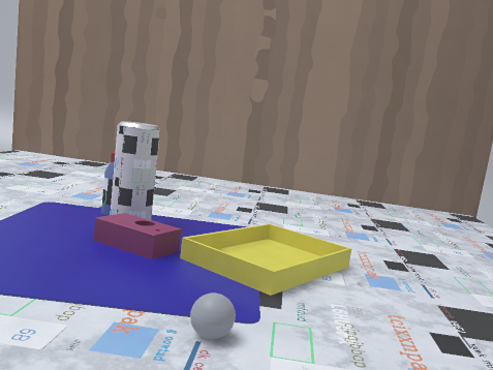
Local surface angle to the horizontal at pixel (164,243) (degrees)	90
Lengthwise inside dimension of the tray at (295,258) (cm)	15.3
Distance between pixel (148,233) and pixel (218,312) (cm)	19.6
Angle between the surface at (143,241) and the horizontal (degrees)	90
